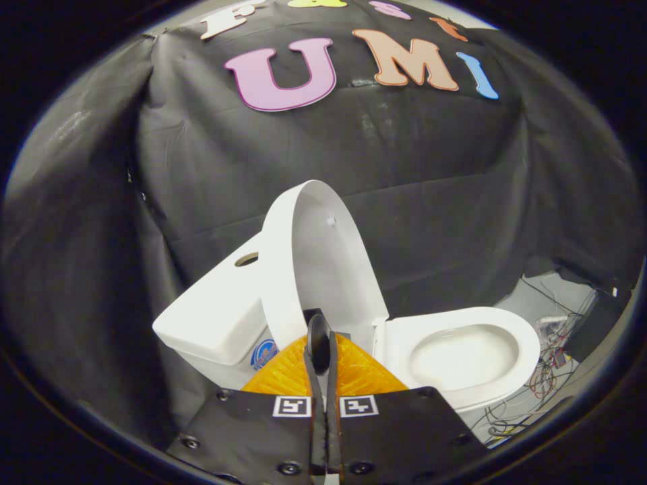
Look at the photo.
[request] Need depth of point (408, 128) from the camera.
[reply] 21.4 in
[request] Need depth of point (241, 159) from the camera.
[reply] 20.5 in
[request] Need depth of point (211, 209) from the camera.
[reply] 21.5 in
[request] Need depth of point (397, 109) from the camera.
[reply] 20.1 in
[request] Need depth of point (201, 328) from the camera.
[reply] 6.5 in
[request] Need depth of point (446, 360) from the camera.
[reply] 15.6 in
